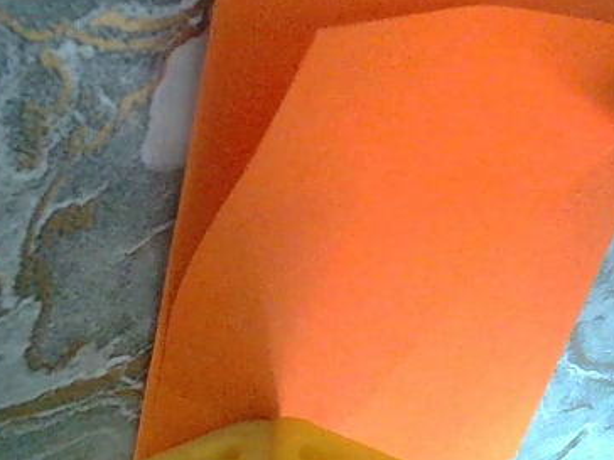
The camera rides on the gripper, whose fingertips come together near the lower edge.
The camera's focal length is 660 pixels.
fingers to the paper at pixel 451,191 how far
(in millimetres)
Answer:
roughly 45 millimetres
